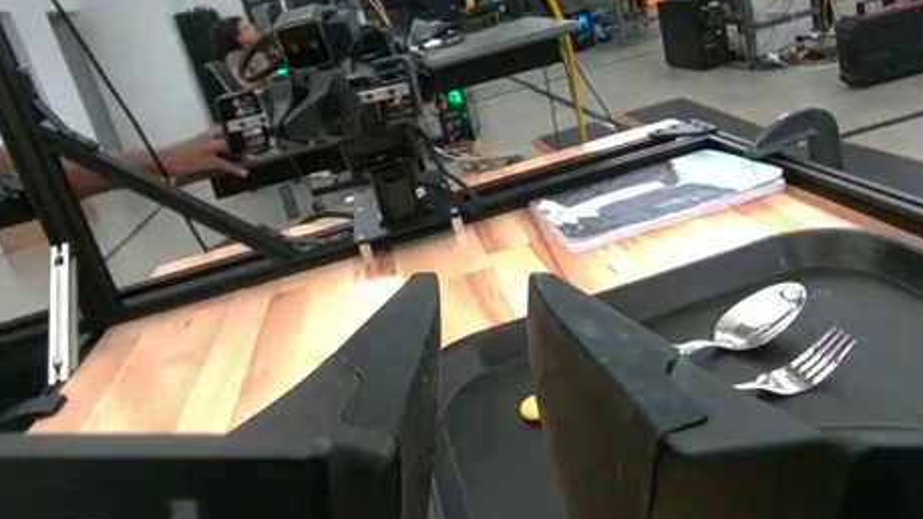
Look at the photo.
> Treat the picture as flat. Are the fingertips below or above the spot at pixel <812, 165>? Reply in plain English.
In the picture, the fingertips are below the spot at pixel <812, 165>.
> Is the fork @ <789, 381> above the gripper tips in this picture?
No.
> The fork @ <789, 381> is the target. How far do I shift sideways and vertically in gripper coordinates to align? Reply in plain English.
The alignment correction needed for the fork @ <789, 381> in the gripper's own frame is 19.2 cm to the right and 17.8 cm down.
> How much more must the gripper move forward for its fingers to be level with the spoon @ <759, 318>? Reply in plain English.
The spoon @ <759, 318>: 26.6 cm.
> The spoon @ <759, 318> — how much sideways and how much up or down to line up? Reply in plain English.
Move 19.9 cm to the right and 17.1 cm down.
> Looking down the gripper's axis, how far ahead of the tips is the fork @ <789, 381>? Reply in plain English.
21.0 cm in the pointing direction.
